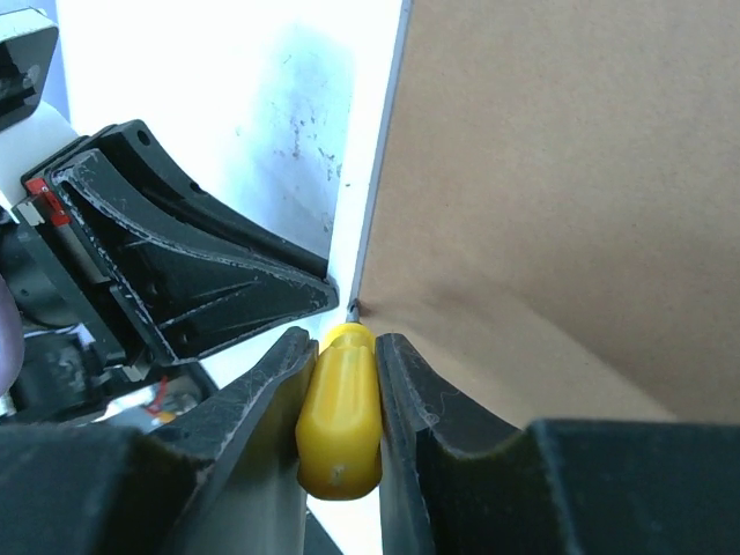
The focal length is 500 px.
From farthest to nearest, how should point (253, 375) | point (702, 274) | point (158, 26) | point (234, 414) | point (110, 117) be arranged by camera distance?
point (110, 117) → point (158, 26) → point (702, 274) → point (253, 375) → point (234, 414)

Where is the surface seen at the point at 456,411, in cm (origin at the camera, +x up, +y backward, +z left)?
(-2.2, -8.3, -1.4)

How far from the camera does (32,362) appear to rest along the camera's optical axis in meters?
0.428

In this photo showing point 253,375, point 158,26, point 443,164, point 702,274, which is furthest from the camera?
point 158,26

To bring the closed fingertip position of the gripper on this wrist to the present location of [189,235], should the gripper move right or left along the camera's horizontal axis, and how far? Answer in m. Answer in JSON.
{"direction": "left", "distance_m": 0.069}

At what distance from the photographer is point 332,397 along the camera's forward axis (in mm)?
108

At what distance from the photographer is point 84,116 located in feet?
1.787

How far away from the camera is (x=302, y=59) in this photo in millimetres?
249

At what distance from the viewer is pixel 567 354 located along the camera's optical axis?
0.162 m

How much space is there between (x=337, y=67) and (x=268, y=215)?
10.9cm

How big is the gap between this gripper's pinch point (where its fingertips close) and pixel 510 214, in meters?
0.067

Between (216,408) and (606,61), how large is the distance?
126 millimetres

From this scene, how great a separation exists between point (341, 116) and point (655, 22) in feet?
0.474

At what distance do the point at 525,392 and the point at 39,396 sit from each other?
0.425 meters

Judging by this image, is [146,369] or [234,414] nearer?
[234,414]

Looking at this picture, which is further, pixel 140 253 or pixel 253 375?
pixel 140 253

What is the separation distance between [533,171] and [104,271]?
0.171 metres

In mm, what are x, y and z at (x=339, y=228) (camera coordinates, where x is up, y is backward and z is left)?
(22, -225, 14)

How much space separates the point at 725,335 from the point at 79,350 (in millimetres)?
494

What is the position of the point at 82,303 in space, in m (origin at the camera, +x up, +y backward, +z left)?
(-0.011, -0.206, 0.121)

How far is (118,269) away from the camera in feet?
0.670

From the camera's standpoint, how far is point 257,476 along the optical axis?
6.5cm

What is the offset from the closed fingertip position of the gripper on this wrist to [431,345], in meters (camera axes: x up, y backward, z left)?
(-0.010, -0.058, -0.033)

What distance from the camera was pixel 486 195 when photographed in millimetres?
169

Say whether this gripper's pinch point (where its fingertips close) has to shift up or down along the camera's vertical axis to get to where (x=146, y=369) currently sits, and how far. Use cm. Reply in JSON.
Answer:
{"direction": "down", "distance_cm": 2.4}

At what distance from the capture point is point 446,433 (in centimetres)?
7.2

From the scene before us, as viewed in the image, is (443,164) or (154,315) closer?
(443,164)
